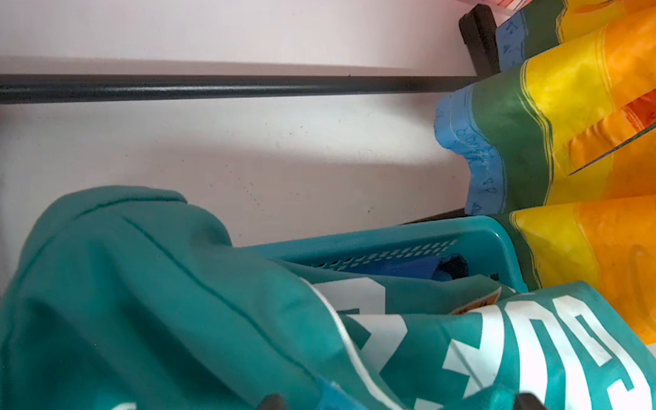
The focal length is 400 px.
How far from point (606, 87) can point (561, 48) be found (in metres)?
0.042

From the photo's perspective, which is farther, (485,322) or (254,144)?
(254,144)

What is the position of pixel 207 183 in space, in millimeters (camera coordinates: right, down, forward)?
(-99, -18, 370)

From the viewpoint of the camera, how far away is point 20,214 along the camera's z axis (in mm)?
319

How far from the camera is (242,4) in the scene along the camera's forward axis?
43.4 cm

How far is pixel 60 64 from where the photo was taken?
354 mm

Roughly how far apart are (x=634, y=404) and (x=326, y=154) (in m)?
0.317

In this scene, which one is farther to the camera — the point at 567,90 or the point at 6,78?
the point at 6,78

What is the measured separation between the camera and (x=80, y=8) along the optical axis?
371 mm

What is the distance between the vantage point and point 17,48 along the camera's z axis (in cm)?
34.5

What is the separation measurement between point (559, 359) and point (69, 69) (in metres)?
0.397

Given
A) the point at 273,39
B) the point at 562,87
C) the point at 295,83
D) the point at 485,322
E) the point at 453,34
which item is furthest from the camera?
the point at 453,34

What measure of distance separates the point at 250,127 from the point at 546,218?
0.909ft

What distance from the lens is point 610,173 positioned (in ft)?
0.914

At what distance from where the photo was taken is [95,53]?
366mm

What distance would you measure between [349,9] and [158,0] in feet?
0.687

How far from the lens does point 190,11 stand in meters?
0.409

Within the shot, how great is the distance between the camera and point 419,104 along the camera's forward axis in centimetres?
49.1

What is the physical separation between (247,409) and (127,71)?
323mm

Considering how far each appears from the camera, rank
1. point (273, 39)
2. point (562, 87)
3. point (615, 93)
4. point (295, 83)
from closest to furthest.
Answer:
point (615, 93) → point (562, 87) → point (295, 83) → point (273, 39)

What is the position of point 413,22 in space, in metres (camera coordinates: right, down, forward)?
(0.120, -0.235, 0.534)

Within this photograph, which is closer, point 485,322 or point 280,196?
point 485,322

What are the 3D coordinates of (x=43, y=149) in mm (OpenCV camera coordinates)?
(-201, -39, 334)
